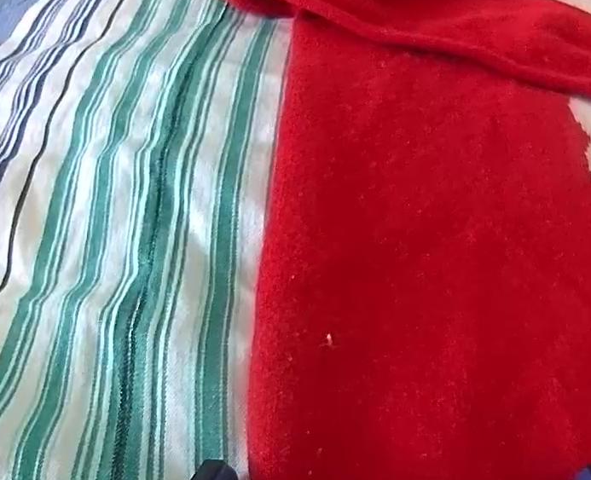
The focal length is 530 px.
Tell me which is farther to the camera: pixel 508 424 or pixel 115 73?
pixel 115 73

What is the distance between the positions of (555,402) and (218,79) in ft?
0.552

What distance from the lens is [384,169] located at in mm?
169

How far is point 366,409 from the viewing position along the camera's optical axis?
12.1 centimetres

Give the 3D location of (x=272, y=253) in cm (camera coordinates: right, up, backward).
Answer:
(-0.7, -0.4, -15.3)

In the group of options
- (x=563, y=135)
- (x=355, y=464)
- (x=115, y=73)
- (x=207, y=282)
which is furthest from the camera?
(x=115, y=73)

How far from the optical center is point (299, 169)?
0.560 ft

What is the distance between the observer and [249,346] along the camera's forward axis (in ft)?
0.448

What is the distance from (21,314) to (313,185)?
0.330 feet

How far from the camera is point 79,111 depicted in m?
0.201

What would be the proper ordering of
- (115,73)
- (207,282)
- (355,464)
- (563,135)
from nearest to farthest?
1. (355,464)
2. (207,282)
3. (563,135)
4. (115,73)

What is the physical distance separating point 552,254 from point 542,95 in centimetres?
8.4

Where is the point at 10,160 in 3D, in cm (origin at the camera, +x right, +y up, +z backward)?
(-11.7, 3.6, -19.1)

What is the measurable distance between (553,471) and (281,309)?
8.2 centimetres

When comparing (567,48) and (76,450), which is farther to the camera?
(567,48)

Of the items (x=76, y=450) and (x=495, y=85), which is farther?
(x=495, y=85)

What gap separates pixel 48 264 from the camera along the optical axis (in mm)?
159

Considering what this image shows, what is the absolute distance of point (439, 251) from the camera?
0.149 meters

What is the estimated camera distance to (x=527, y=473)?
10.7 centimetres

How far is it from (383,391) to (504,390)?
3.1 cm

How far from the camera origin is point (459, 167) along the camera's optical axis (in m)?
0.169

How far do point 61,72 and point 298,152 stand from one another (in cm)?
13.0

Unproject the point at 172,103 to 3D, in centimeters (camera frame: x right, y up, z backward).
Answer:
(-4.9, 5.3, -19.7)
